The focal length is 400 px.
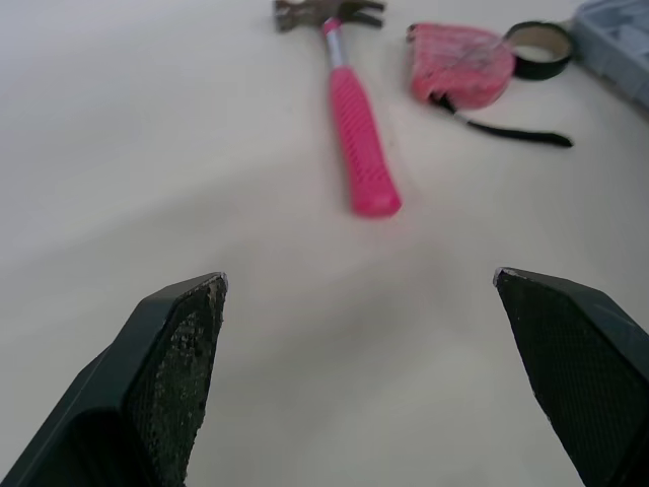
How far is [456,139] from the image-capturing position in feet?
0.65

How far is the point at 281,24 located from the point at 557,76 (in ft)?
0.54

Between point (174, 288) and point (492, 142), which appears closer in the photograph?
point (174, 288)

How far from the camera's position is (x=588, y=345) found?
0.223 feet

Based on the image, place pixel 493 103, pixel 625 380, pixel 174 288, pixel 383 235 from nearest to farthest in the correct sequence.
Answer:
pixel 625 380 < pixel 174 288 < pixel 383 235 < pixel 493 103

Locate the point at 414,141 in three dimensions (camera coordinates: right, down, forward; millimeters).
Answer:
(43, -50, 197)

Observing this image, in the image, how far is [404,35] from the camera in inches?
9.50

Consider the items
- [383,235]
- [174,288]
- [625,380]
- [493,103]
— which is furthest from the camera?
[493,103]

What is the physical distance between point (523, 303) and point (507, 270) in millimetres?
14

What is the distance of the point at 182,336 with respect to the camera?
0.07 meters

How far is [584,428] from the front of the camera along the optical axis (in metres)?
0.07

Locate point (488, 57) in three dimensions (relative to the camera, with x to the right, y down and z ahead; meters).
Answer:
(0.087, -0.101, 0.215)

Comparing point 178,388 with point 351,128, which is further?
point 351,128

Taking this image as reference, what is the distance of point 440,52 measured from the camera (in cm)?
21.5

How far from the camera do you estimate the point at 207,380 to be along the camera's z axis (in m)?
0.09

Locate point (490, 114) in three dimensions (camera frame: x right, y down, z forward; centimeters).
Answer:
(8.5, -6.8, 20.7)

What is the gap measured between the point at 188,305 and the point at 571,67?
9.67 inches

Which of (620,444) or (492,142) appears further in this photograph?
(492,142)

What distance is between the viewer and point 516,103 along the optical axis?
0.21 meters

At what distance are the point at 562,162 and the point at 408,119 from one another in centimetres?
7.7

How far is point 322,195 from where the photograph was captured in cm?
18.0

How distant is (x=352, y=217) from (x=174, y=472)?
12.4 cm

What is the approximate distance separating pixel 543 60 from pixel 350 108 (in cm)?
12.5
